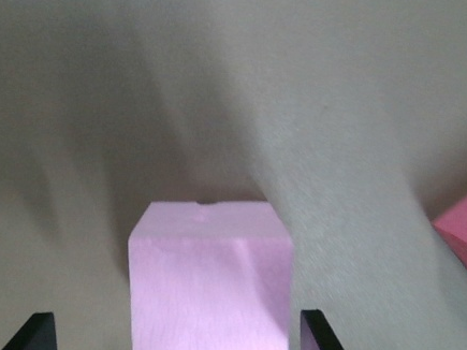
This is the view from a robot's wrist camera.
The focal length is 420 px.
the pink block @ (209,264) left/right of gripper ... Right
in-hand camera vertical offset from the gripper's centerline to the pink block @ (209,264) ... Up: 2.5cm
